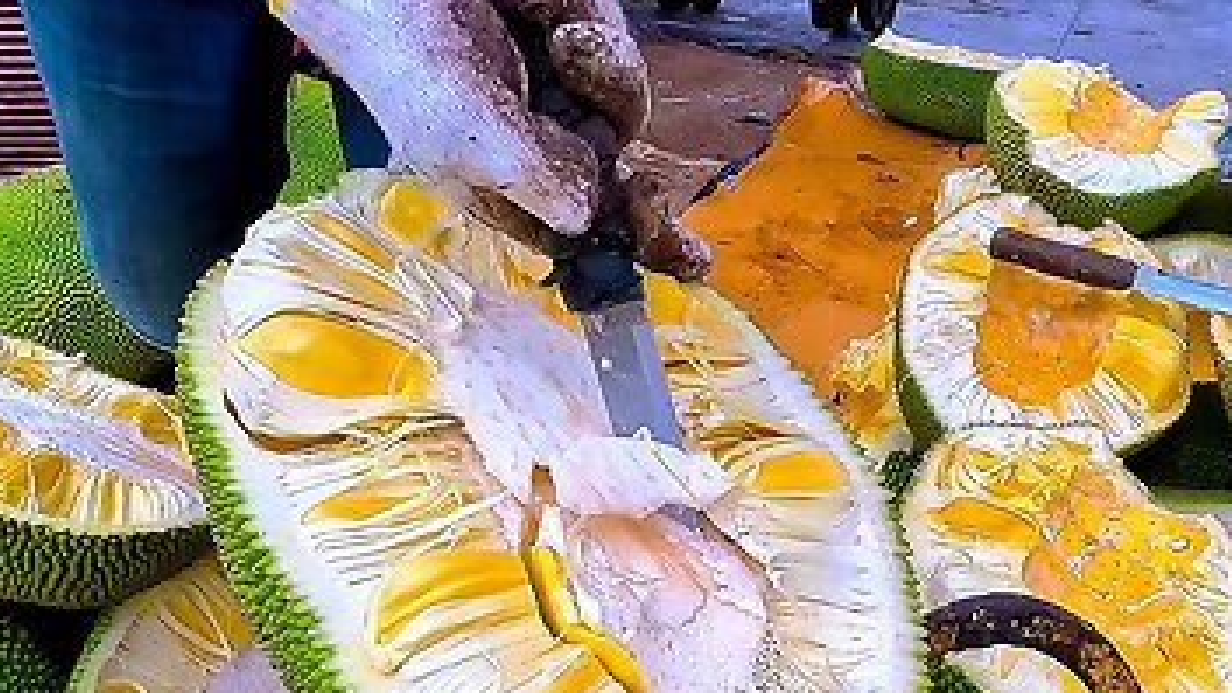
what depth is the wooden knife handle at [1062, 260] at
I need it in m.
1.949m

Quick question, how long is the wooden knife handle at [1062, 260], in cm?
11.0cm

